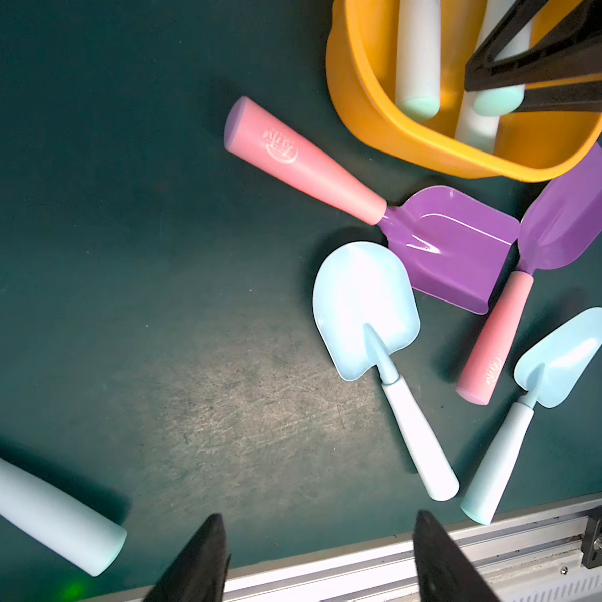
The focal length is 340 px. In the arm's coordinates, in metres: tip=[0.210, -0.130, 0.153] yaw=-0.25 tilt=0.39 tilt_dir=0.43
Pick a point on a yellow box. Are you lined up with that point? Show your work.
Yellow box: at (545, 143)
Spot straight below the gripper: (257, 348)
Gap right in the image ≈ 0.177 m
Gap up in the image ≈ 0.122 m
Image right, in the arm's axes = (cos(yaw), sin(yaw)) = (cos(-0.25), sin(-0.25)) = (0.969, -0.247)
Image up, in the arm's axes = (-sin(yaw), cos(yaw)) = (0.247, 0.969)
Move = gap right × image right + gap up × image up = 0.177 × (0.969, -0.247) + 0.122 × (0.247, 0.969) = (0.202, 0.074) m
Goal = tip + move = (0.210, -0.130) + (0.202, 0.074) = (0.412, -0.056) m
Length of the move = √(0.202² + 0.074²) = 0.215 m
Lined up (within 0.02 m)? 0.215 ≥ 0.02, so no
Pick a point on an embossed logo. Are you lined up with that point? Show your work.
Embossed logo: at (281, 147)
Spot straight below the gripper: (257, 348)
Gap right in the image ≈ 0.013 m
Gap up in the image ≈ 0.112 m
Image right, in the arm's axes = (cos(yaw), sin(yaw)) = (cos(-0.25), sin(-0.25)) = (0.969, -0.247)
Image up, in the arm's axes = (-sin(yaw), cos(yaw)) = (0.247, 0.969)
Move = gap right × image right + gap up × image up = 0.013 × (0.969, -0.247) + 0.112 × (0.247, 0.969) = (0.040, 0.105) m
Goal = tip + move = (0.210, -0.130) + (0.040, 0.105) = (0.250, -0.025) m
Length of the move = √(0.040² + 0.105²) = 0.112 m
Lined up (within 0.02 m)? 0.112 ≥ 0.02, so no
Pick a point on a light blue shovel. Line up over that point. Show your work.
Light blue shovel: at (548, 370)
Spot straight below the gripper: (257, 348)
Gap right in the image ≈ 0.258 m
Gap up in the image ≈ -0.044 m
Image right, in the arm's axes = (cos(yaw), sin(yaw)) = (cos(-0.25), sin(-0.25)) = (0.969, -0.247)
Image up, in the arm's axes = (-sin(yaw), cos(yaw)) = (0.247, 0.969)
Move = gap right × image right + gap up × image up = 0.258 × (0.969, -0.247) + (-0.044) × (0.247, 0.969) = (0.239, -0.106) m
Goal = tip + move = (0.210, -0.130) + (0.239, -0.106) = (0.449, -0.236) m
Length of the move = √(0.239² + (-0.106)²) = 0.261 m
Lined up before moving (within 0.02 m)? 0.261 ≥ 0.02, so no
